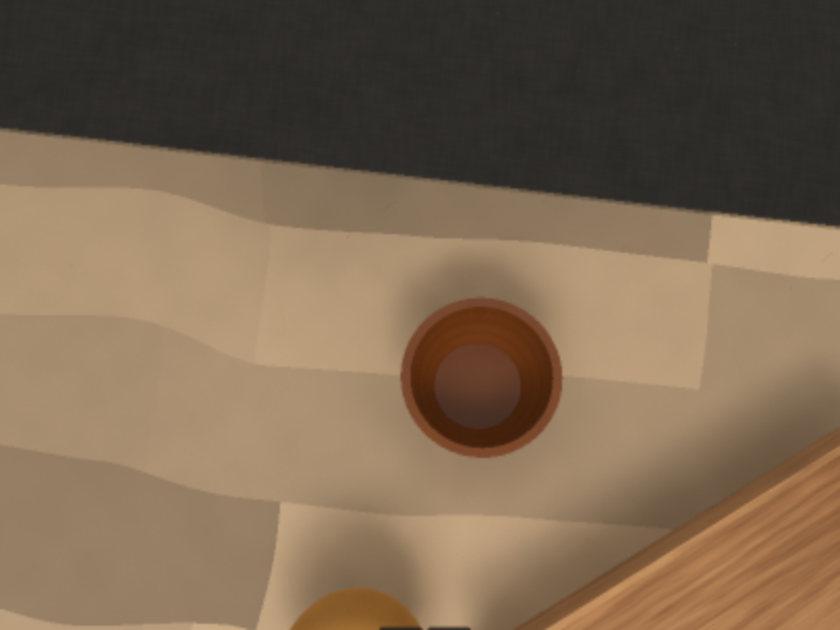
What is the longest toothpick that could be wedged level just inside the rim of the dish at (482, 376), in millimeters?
45
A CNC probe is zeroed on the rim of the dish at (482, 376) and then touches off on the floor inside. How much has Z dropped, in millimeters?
19
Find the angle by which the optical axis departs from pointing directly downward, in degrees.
14
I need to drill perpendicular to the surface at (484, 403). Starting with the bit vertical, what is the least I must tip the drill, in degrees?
0
